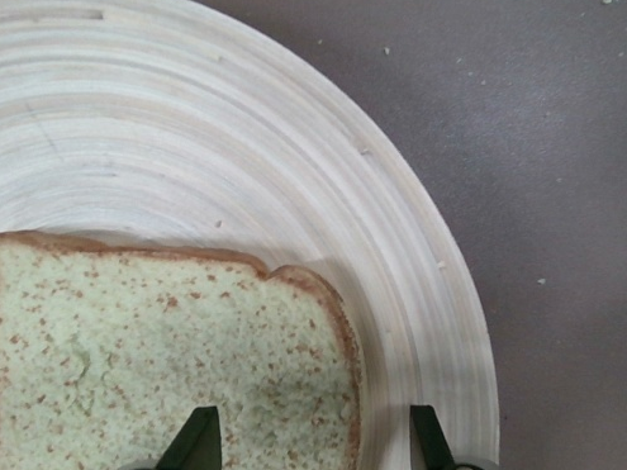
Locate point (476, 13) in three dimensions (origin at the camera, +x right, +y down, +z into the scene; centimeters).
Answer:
(6.3, -8.5, 18.5)

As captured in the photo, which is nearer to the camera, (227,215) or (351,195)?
(351,195)

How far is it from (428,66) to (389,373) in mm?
116

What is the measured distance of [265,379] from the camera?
158 mm

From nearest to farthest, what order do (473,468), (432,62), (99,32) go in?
(473,468), (99,32), (432,62)

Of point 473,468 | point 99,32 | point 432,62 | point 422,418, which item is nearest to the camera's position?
point 473,468

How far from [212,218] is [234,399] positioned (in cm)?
6.4

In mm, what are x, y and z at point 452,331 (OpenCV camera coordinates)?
(43, 30, 147)

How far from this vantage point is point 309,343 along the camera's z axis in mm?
154

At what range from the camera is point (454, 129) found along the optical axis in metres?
0.19

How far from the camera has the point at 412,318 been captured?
0.501ft

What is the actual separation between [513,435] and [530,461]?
1.2cm

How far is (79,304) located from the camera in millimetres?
172

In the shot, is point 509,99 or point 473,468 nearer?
point 473,468

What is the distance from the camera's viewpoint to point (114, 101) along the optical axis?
17.5cm

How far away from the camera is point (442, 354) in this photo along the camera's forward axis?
149 mm

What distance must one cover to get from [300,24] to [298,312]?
0.12 m

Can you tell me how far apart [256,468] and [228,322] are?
0.05 meters

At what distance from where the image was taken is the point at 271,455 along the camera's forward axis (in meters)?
0.16

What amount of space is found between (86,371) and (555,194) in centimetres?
18.2

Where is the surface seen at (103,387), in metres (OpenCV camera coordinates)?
(-0.072, 0.053, 0.172)

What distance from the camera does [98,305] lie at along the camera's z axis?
17.1 centimetres

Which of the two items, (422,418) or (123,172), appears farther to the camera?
(123,172)
